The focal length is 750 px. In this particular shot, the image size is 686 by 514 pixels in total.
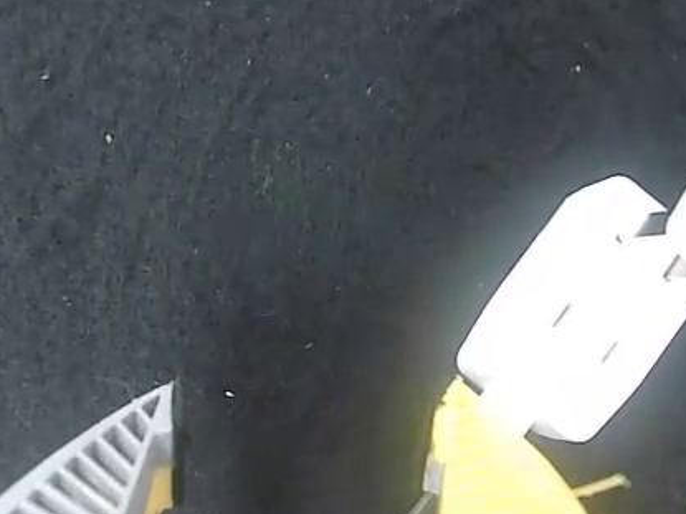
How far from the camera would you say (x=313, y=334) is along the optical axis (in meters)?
0.16

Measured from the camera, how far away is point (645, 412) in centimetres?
17.4

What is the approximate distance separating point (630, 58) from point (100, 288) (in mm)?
130

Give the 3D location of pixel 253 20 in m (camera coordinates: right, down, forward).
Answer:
(-0.019, -0.051, 0.164)

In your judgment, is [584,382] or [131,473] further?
[584,382]

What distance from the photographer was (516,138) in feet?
0.58

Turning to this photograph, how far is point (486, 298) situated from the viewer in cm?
16.9

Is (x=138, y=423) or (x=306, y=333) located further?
(x=306, y=333)

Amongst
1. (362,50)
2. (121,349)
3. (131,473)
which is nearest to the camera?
(131,473)

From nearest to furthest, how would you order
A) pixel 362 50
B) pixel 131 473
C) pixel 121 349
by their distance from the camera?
pixel 131 473, pixel 121 349, pixel 362 50

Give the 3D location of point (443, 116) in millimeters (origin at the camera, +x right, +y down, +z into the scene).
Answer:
(22, -31, 172)

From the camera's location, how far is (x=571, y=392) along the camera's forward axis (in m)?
0.16

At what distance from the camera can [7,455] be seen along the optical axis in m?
0.14

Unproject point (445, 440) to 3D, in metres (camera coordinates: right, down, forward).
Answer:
(0.015, 0.026, 0.109)

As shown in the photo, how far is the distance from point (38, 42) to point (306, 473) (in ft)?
0.34

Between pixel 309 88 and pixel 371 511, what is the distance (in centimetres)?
9.1

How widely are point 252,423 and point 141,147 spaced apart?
0.06m

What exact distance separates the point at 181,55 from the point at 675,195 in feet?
0.38

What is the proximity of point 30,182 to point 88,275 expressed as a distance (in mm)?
22

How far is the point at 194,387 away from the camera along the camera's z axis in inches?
5.96

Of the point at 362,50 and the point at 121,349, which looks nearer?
the point at 121,349

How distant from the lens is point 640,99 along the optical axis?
0.603ft

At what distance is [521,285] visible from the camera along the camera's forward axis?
16.3 centimetres
